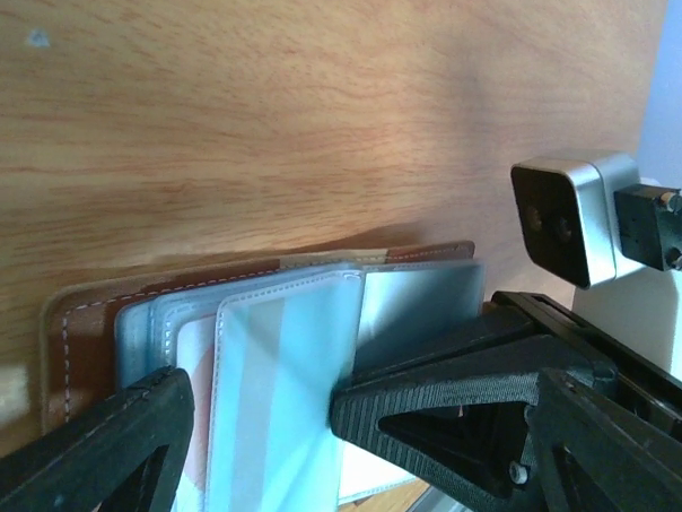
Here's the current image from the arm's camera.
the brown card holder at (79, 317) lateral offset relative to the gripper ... Left: 5.7 cm
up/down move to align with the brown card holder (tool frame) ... Up: 1.9 cm
